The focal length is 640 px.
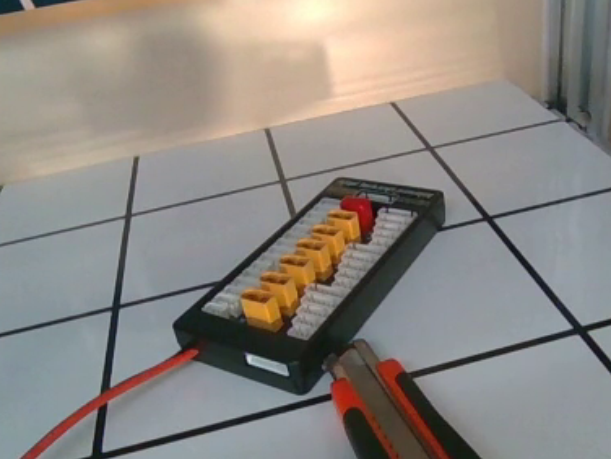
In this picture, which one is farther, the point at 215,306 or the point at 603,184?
the point at 603,184

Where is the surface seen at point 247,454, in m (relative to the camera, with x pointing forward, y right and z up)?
(0.233, -0.021, -0.083)

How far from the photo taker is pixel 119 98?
0.485 meters

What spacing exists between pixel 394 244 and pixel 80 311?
16.3 cm

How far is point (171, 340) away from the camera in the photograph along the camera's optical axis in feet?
0.983

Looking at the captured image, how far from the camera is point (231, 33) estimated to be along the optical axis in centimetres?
47.5

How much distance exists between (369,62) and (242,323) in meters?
0.290

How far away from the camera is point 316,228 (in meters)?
0.317

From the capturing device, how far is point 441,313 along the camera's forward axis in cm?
28.2

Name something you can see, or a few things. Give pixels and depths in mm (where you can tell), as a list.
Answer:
- red wire (90, 406)
- black connector board (309, 284): 290 mm

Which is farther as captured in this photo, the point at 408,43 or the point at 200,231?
the point at 408,43

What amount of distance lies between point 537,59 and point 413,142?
0.154m

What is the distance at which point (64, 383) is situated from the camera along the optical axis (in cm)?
28.8

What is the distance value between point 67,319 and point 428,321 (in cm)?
18.1

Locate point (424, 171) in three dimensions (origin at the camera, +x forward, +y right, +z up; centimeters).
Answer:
(40.3, 7.5, 3.6)

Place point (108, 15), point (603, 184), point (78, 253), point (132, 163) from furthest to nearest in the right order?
point (132, 163), point (108, 15), point (78, 253), point (603, 184)

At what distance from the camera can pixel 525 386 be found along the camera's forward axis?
0.772ft

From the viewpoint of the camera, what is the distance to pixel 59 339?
0.317m
